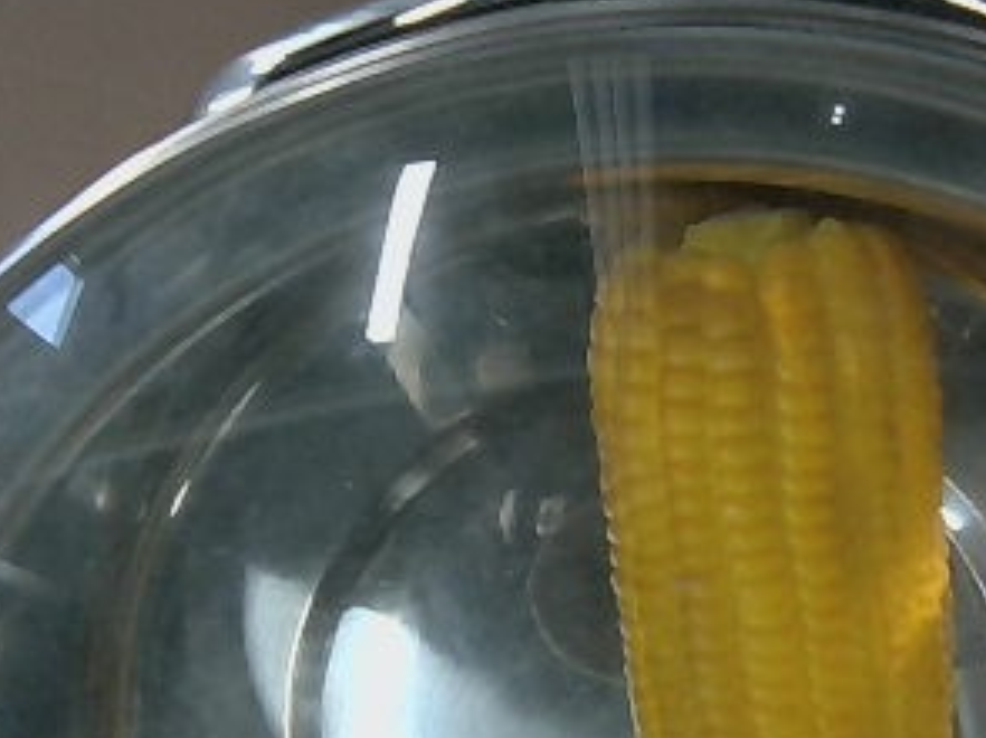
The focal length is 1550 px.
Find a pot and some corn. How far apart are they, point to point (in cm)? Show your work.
Pot: pixel (169, 692), depth ≈ 26.1 cm
Corn: pixel (762, 374), depth ≈ 20.9 cm
Offset in the image plane ≈ 10.7 cm
Depth offset = 26.1 - 20.9 = 5.2 cm
Total distance = √(offset in the image plane² + depth offset²) = √(10.7² + 5.2²) = 11.9 cm
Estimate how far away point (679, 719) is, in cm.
22.8
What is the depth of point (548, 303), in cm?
23.0
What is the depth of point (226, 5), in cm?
29.1
